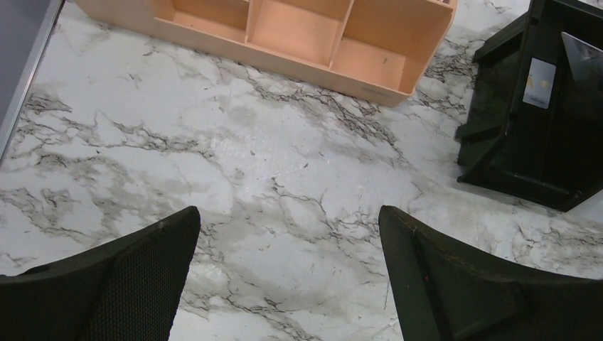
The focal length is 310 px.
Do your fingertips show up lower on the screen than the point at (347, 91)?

Yes

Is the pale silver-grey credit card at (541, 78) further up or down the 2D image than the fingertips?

Up

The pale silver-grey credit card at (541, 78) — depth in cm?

34.9 cm

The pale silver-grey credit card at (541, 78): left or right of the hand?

Right

